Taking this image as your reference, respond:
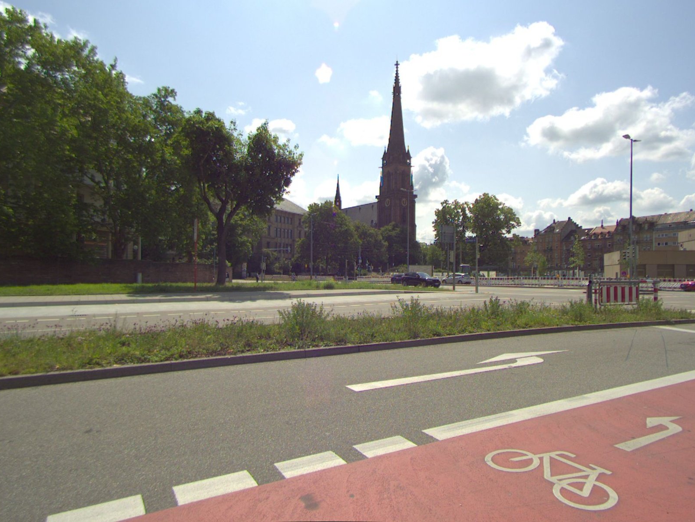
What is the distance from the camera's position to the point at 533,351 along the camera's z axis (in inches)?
292

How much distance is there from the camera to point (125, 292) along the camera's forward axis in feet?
61.0

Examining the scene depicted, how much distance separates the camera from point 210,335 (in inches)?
280

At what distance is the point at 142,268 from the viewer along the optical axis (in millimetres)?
41306

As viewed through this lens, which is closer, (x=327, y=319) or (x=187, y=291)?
(x=327, y=319)

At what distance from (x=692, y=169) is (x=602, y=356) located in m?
14.7

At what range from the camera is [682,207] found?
17486mm

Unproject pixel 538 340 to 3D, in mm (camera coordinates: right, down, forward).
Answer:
(3700, 1476, 8420)

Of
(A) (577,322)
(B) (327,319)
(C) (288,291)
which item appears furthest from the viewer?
(C) (288,291)

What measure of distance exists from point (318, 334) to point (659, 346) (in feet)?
21.1

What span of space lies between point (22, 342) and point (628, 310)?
47.2 feet

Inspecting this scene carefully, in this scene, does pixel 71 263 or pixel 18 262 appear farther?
pixel 71 263

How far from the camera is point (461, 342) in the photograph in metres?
8.11

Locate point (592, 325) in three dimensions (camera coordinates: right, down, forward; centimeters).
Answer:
(603, 153, 1078)

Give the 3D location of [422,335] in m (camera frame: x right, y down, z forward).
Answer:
(1.39, 1.33, 8.06)

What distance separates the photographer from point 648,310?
1280cm

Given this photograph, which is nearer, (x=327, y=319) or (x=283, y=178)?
(x=327, y=319)

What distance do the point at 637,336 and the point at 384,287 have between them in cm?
1510

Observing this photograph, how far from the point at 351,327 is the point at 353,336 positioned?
2.25 ft

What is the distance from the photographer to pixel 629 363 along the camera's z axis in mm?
6851

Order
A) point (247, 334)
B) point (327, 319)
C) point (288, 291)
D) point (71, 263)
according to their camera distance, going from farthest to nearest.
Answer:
point (71, 263) > point (288, 291) > point (327, 319) > point (247, 334)

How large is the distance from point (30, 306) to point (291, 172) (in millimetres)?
15393

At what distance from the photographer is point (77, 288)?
750 inches
